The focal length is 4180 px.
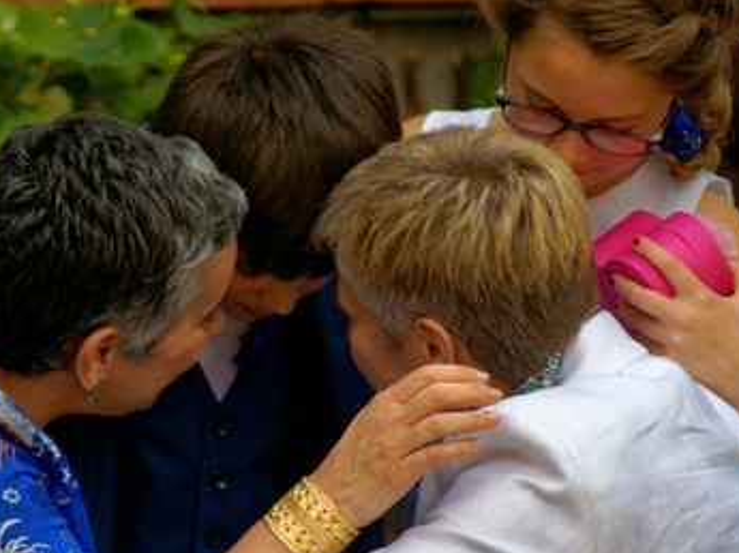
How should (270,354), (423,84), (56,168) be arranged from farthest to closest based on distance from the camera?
(423,84), (270,354), (56,168)

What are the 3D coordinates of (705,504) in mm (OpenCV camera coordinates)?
(393, 267, 4896)

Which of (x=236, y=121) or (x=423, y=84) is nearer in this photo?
(x=236, y=121)

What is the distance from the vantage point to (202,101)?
5.60m

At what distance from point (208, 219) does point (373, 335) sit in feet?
0.85

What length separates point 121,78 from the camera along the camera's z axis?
7.36 m

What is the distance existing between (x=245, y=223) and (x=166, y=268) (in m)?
0.52

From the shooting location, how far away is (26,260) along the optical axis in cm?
492

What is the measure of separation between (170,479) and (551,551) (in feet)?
3.64

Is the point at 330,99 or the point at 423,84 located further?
the point at 423,84

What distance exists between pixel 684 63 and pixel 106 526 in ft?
3.40

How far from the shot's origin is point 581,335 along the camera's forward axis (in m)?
5.23

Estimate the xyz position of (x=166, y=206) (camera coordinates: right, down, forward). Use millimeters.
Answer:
(-243, -83, 4994)

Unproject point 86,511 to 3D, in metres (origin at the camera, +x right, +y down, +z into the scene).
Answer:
(-0.37, 0.31, 5.53)

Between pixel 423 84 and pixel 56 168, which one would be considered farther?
pixel 423 84

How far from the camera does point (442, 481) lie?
511 centimetres

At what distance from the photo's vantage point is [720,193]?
6.38 m

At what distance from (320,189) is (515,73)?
51 centimetres

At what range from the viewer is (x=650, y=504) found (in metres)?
4.79

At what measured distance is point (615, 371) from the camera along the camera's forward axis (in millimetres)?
5138

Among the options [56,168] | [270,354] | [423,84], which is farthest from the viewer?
[423,84]

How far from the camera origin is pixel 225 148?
553cm

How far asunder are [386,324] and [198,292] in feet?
0.77
